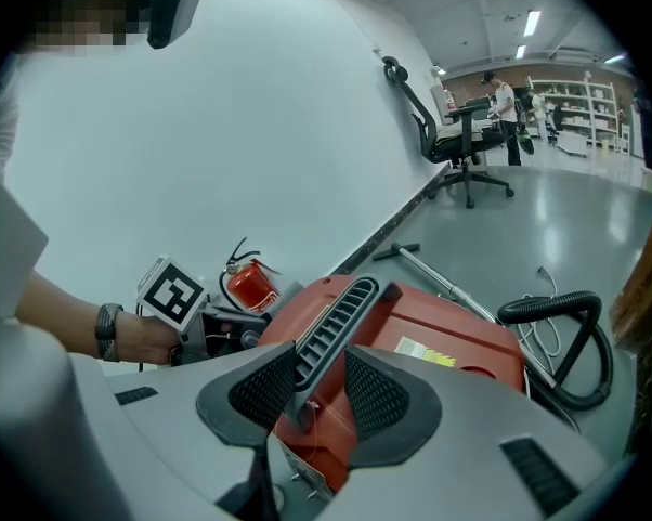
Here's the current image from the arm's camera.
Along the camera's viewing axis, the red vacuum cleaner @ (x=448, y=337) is 10.8 cm out.
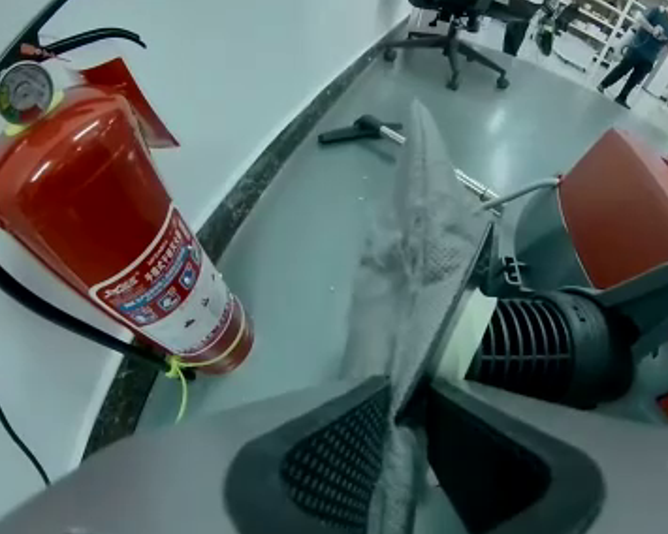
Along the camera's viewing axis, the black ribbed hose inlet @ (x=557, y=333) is 9.4 cm out.
